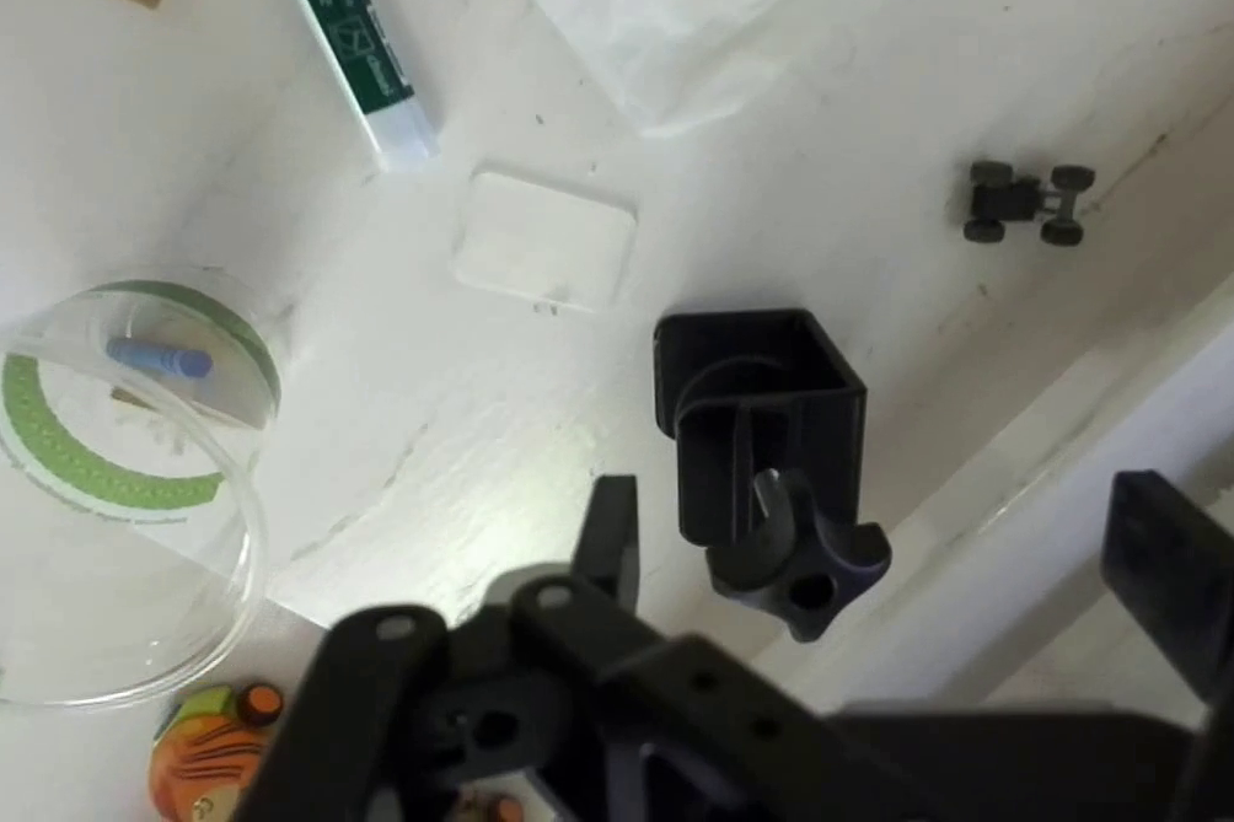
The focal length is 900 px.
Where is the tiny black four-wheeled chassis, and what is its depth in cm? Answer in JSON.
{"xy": [1007, 200], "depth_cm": 29.1}
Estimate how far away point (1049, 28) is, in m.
0.28
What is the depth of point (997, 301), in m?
0.32
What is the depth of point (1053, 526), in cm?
27.4
